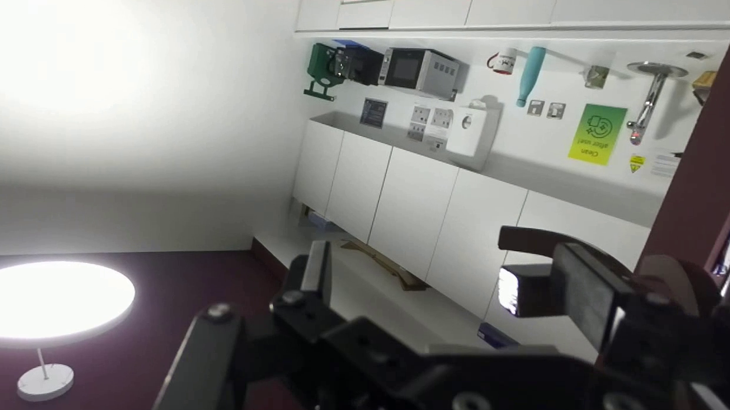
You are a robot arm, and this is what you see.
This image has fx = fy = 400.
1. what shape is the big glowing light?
round, like a disc
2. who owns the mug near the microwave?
can't tell from the photo
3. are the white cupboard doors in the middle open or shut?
shut
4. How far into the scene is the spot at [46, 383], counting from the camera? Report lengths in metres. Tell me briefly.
Approximately 1.72 meters.
